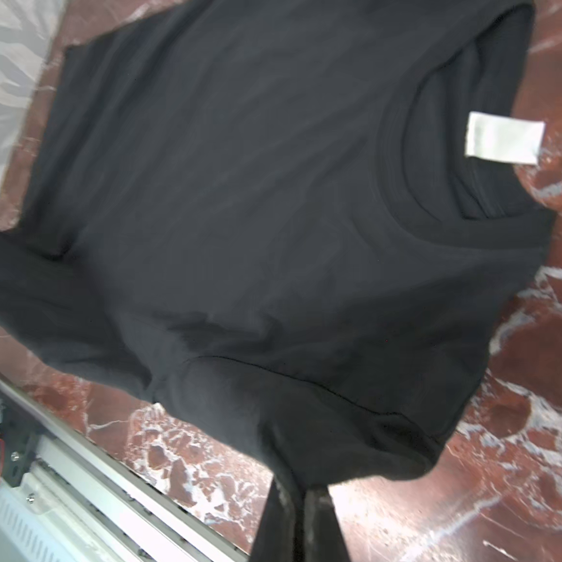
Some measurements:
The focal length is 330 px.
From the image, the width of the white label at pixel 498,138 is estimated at 3.1 cm.
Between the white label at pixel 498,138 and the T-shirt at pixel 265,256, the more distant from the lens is the T-shirt.
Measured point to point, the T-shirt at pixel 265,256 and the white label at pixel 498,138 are 19.6 cm apart.
